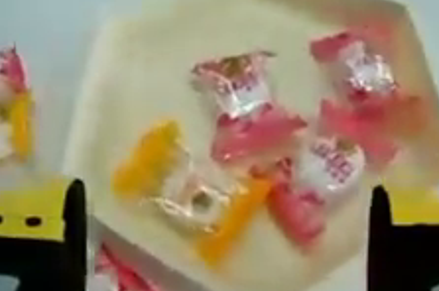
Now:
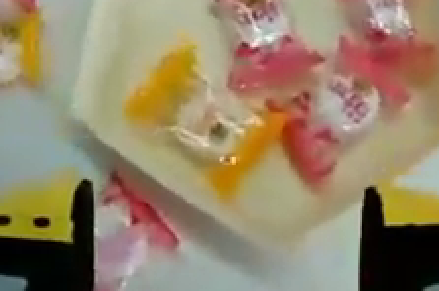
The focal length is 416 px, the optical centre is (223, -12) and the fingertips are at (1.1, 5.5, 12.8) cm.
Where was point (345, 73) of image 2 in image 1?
[328, 135]
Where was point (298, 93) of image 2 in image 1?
[280, 158]
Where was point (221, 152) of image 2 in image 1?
[206, 221]
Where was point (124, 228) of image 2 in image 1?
out of view
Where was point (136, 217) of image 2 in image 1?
[124, 286]
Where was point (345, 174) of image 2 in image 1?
[333, 235]
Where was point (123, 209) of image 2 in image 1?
[111, 278]
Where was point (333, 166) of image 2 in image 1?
[321, 227]
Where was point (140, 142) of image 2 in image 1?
[127, 214]
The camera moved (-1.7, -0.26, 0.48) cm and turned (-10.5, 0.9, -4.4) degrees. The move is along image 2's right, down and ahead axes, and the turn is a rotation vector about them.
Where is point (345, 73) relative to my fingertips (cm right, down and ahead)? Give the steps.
In image 1: (328, 135)
Lens distortion: large, but it has little effect on this depth
With the camera's turn undone = (328, 135) rotated by (10.5, -0.9, 4.4) degrees = (308, 60)
Shift in x = 308 − 345 = -37 px
Pixels from centre = 308 − 223 = 85 px
Depth = (focal length × move right − pixels from centre × move ahead) ÷ shift = (416 × (-1.7) − 85 × 0.48) ÷ (-37) = (-707.2 − 40.8) ÷ (-37) = -748 ÷ (-37) = 20.2 cm
Right of the camera ≈ 6.2 cm
Down from the camera ≈ 4.3 cm
From the fingertips = (right, down, depth) − fingertips = (6.2, 4.3, 20.2) − (1.1, 5.5, 12.8) = (5.1, -1.2, 7.4) cm
Is that point where the fingertips would close? no
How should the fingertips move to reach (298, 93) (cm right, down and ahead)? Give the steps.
In image 1: (280, 158)
Lens distortion: large, but it has little effect on this depth
With the camera's turn undone = (280, 158) rotated by (10.5, -0.9, 4.4) degrees = (261, 78)
Shift in x = 261 − 298 = -37 px
Pixels from centre = 261 − 223 = 38 px
Depth = (focal length × move right − pixels from centre × move ahead) ÷ shift = (416 × (-1.7) − 38 × 0.48) ÷ (-37) = (-707.2 − 18.24) ÷ (-37) = -725.44 ÷ (-37) = 19.6 cm
Right of the camera ≈ 3.7 cm
Down from the camera ≈ 5.1 cm
From the fingertips = (right, down, depth) − fingertips = (3.7, 5.1, 19.6) − (1.1, 5.5, 12.8) = (2.6, -0.4, 6.8) cm
Is that point where the fingertips would close? no
